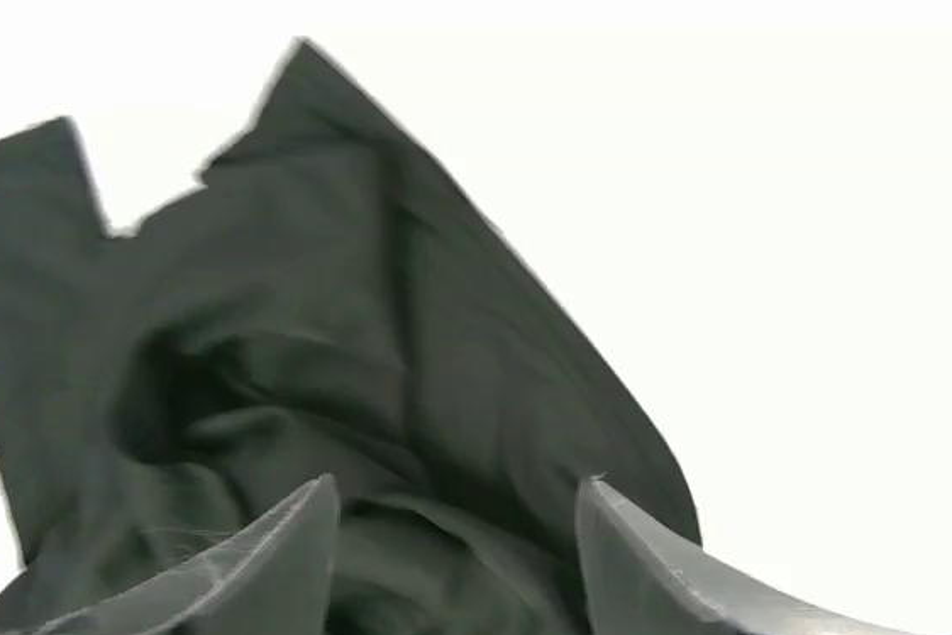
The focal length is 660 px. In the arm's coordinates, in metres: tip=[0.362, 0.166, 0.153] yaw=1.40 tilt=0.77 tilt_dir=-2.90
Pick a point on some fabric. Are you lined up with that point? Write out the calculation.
Fabric: pixel (321, 315)
Going straight down, the gripper lands at: (576, 400)
Gap right in the picture ≈ -0.113 m
Gap up in the picture ≈ 0.034 m
Picture right, in the arm's axes = (cos(yaw), sin(yaw)) = (cos(1.40), sin(1.40)) = (0.170, 0.985)
Picture up, in the arm's axes = (-sin(yaw), cos(yaw)) = (-0.985, 0.170)
Move = gap right × picture right + gap up × picture up = -0.113 × (0.170, 0.985) + 0.034 × (-0.985, 0.170) = (-0.053, -0.106) m
New position = tip + move = (0.362, 0.166) + (-0.053, -0.106) = (0.309, 0.060) m
Length of the move = √((-0.053)² + (-0.106)²) = 0.119 m
Lined up (within 0.02 m)? 0.119 ≥ 0.02, so no
